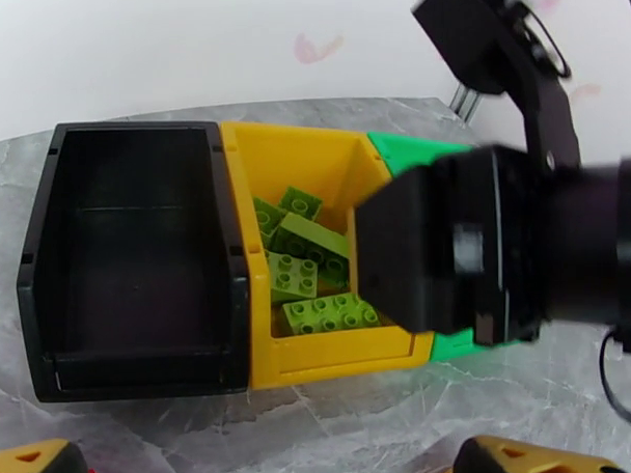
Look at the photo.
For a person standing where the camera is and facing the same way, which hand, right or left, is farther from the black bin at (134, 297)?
right
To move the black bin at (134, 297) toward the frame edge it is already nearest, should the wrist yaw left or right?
right
